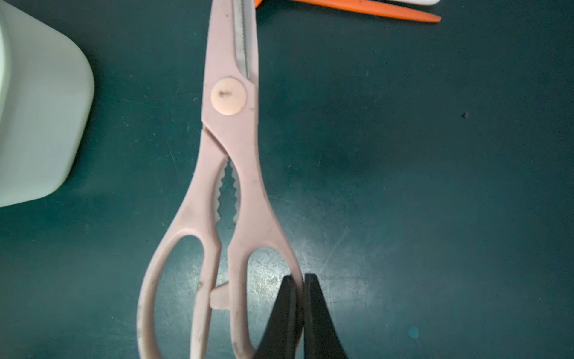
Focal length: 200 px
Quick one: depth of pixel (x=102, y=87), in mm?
193 mm
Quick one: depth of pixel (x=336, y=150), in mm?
176 mm
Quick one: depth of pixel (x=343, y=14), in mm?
171 mm
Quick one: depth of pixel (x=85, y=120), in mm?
193 mm
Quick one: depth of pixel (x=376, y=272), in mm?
180 mm
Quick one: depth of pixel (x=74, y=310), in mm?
208 mm
